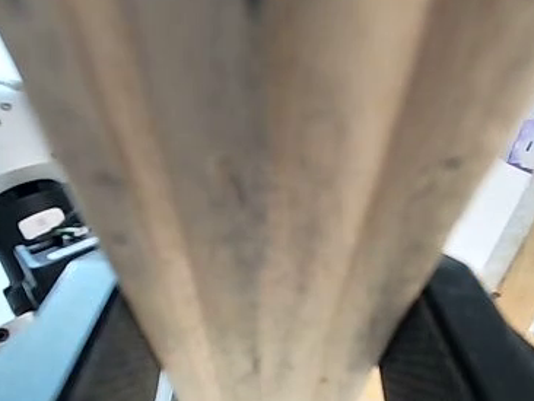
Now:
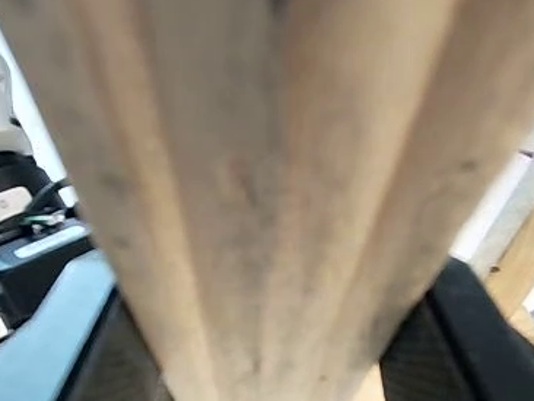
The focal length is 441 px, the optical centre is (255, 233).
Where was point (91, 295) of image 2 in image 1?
on the gripper
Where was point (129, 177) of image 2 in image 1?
moved
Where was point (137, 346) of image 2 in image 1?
on the gripper
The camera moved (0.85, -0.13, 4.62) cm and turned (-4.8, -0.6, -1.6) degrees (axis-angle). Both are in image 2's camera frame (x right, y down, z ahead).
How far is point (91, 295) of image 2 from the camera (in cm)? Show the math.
Match in image 1: it moves with the camera, so can't triangulate
Depth by eye ≈ 6.6 cm
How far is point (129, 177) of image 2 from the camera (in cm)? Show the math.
Match in image 1: it moved, so can't triangulate
Depth by eye ≈ 5.5 cm
